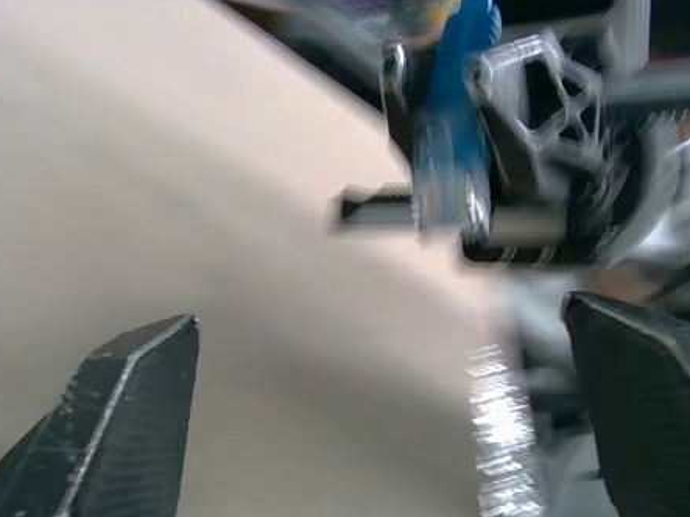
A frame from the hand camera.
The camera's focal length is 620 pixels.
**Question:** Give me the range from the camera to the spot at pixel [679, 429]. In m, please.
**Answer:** Around 0.068 metres

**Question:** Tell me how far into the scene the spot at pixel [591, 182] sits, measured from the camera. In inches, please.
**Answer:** Around 5.2 inches

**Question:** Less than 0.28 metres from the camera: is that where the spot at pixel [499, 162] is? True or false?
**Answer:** True

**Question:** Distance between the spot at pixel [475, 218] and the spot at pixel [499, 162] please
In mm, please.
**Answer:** Around 13 millimetres

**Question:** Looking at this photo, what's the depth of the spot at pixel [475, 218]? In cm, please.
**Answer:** Around 12.6 centimetres

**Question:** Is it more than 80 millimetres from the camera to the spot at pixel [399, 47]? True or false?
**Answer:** True

